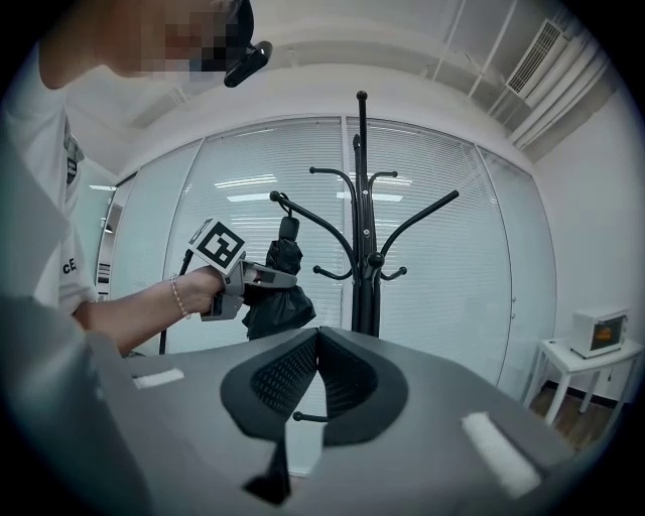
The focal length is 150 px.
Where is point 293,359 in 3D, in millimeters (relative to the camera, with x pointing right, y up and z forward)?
(-16, -58, 74)

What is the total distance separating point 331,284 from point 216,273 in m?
0.617

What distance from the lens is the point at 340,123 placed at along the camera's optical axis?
0.979 meters

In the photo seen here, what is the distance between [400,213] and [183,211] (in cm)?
153.3

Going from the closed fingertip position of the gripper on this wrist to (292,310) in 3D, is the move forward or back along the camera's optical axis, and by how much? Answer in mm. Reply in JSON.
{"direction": "forward", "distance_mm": 169}

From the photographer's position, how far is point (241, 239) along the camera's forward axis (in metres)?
0.213

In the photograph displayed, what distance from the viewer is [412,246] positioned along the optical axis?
78.5 centimetres

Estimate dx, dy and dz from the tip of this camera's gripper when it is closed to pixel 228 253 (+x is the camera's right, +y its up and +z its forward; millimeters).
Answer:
(-129, 55, 94)

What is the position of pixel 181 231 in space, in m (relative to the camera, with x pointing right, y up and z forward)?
(-1.030, 0.175, 0.878)

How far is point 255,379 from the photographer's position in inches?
1.96

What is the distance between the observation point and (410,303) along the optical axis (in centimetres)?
72.9

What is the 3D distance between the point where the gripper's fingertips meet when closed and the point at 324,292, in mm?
672

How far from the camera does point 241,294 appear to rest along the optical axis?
0.726ft

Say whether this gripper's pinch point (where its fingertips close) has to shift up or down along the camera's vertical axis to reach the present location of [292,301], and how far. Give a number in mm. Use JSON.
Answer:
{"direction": "down", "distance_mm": 37}

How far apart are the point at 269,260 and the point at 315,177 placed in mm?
779

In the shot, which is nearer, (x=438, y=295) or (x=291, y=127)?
(x=438, y=295)

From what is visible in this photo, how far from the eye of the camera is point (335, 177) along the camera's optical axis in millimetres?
882

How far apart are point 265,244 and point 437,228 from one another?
1.036 meters

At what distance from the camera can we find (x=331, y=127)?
3.198 ft

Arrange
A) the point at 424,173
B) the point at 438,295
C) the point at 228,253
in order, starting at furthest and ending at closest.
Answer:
the point at 424,173, the point at 438,295, the point at 228,253

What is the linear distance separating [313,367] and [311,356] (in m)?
0.012

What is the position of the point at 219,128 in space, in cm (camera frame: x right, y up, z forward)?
(-98.6, 121.6, 103.6)

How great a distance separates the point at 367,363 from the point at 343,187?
3.051 feet

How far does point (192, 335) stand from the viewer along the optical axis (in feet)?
2.386

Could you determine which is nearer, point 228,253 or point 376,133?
point 228,253

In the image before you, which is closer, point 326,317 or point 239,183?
point 326,317

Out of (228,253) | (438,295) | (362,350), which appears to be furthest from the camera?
(438,295)
